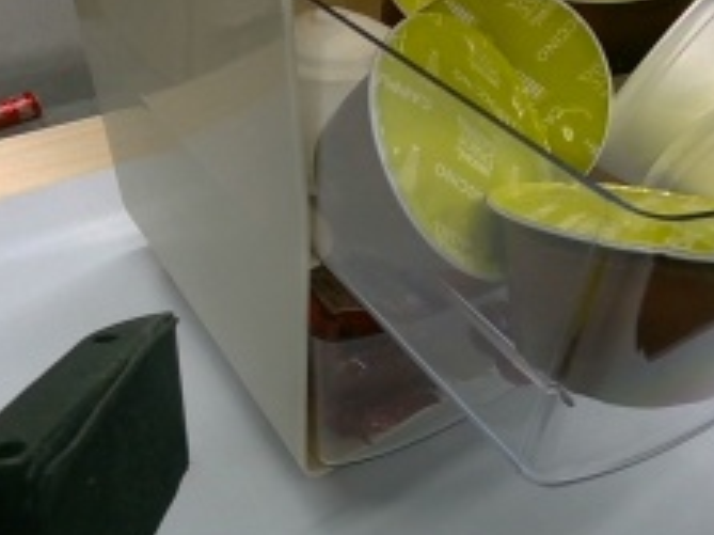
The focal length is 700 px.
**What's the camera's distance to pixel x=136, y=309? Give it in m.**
Somewhere near 0.291m.

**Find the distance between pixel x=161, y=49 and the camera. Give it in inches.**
Roughly 7.3in from the viewpoint.

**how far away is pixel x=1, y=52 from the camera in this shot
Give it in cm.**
Pixel x=1, y=52 sits about 196.5cm away.

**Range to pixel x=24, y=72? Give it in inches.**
I'd estimate 74.3in.

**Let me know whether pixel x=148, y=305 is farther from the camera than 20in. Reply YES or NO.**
NO

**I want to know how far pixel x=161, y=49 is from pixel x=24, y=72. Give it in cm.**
The distance is about 194.1cm.

